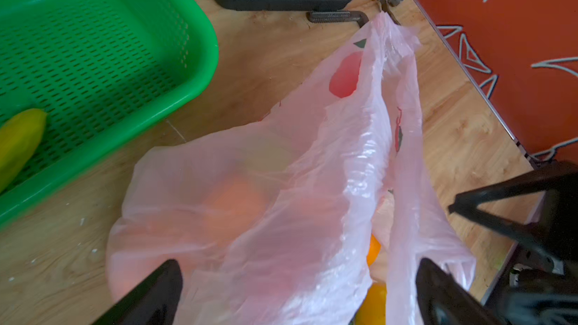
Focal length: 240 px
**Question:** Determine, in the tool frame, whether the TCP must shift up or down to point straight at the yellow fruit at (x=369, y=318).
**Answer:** Down

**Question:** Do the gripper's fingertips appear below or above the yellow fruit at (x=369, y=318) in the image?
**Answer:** Above

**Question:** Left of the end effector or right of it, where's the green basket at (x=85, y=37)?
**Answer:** Left

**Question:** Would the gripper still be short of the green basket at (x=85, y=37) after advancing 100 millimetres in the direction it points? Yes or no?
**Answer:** Yes

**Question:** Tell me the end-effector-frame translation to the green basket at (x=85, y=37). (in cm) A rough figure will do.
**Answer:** 26 centimetres to the left, 6 centimetres up and 25 centimetres forward

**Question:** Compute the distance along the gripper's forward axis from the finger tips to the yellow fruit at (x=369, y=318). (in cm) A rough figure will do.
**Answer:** About 7 centimetres

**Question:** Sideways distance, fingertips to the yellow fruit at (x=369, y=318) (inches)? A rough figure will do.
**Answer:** 3 inches to the right

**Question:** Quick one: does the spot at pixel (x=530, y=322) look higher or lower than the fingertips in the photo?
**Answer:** Lower

